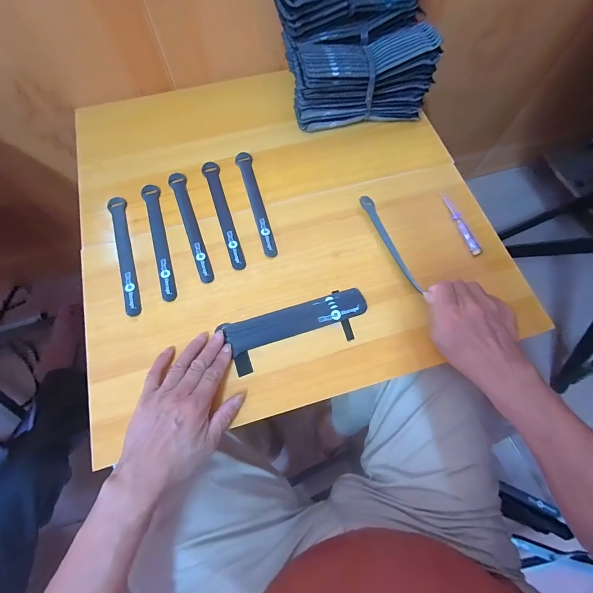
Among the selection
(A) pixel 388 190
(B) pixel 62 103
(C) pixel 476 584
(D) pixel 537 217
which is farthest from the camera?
(D) pixel 537 217

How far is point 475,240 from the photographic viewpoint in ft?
1.480

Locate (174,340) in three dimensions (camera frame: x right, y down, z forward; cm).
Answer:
(-16.1, 5.8, 40.6)

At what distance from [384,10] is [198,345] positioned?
0.567 m

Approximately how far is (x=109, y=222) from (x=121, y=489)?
14.33 inches

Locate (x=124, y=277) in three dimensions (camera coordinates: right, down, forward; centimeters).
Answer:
(-24.1, -2.6, 43.3)

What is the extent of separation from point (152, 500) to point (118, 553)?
4.4 cm

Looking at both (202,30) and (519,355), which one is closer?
(519,355)

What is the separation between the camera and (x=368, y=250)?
1.467ft

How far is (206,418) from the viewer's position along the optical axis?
0.340 metres

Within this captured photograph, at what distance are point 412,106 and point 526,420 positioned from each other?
49.1 cm

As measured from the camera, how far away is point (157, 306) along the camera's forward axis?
0.422 meters

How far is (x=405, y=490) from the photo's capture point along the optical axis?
1.344 feet

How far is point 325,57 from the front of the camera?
455 mm

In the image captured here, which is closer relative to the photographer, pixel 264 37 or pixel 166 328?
pixel 166 328

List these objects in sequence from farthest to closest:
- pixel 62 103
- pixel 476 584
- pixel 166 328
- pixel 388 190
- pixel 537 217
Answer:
pixel 537 217 → pixel 62 103 → pixel 388 190 → pixel 166 328 → pixel 476 584

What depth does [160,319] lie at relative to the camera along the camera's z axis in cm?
41.6

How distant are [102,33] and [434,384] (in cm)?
73.9

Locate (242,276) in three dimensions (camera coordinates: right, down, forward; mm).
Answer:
(-77, -28, 442)

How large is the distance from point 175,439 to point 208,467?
12.4 centimetres

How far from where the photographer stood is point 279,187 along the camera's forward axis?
511 mm

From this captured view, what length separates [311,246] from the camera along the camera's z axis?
461mm
